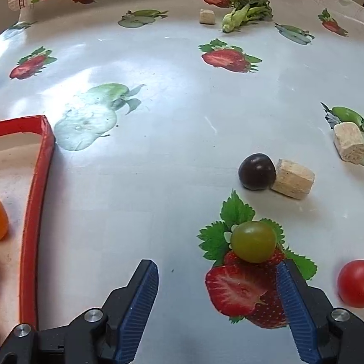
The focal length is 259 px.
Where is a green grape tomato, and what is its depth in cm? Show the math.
Pixel: (253, 241)
Opposite edges: (231, 249), (277, 235)
Span in pixels = √((277 − 231)² + (249 − 235)²) = 48 px
True span ≈ 2.8 cm
Distance from the camera = focal length × true span ÷ span in pixels = 259 × 2.8 ÷ 48 = 15.1 cm
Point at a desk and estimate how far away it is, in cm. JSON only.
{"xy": [167, 99], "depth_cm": 22.8}
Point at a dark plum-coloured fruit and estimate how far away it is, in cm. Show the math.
Pixel: (257, 171)
Opposite edges: (251, 154), (261, 190)
Span in pixels = √((261 − 251)² + (190 − 154)²) = 37 px
True span ≈ 2.6 cm
Distance from the camera = focal length × true span ÷ span in pixels = 259 × 2.6 ÷ 37 = 18.2 cm
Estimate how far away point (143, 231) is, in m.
0.159
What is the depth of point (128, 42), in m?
0.287
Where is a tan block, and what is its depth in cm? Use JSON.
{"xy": [292, 179], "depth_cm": 17.3}
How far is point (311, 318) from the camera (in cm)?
7.5
